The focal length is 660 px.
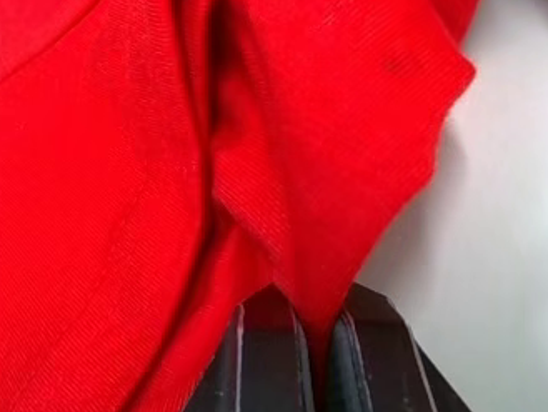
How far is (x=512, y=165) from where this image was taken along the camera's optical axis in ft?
0.344

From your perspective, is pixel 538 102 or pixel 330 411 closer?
pixel 330 411

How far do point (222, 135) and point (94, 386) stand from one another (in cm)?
4.5

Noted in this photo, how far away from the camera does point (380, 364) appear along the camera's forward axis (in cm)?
6.9

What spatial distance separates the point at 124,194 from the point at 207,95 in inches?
1.07

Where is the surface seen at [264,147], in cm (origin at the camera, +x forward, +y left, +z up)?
(9.9, 0.2, 0.9)

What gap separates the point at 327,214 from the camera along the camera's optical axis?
86mm

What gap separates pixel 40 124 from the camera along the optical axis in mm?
149

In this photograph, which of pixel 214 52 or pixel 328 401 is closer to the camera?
pixel 328 401

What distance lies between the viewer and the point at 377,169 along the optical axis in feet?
0.293

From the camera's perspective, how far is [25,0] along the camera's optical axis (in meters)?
0.165

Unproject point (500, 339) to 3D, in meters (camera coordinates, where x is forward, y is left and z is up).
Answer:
(0.095, -0.033, -0.020)

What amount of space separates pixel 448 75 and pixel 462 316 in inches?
1.41

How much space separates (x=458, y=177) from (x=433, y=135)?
0.047 ft

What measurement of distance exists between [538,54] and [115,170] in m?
0.079

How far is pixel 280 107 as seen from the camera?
0.304ft

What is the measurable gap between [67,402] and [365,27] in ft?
0.244

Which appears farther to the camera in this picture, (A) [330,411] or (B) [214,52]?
(B) [214,52]

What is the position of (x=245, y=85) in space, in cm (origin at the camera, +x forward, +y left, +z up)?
(10.5, 0.5, 1.9)

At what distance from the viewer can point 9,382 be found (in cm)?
11.5

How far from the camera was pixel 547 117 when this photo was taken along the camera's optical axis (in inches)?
4.19
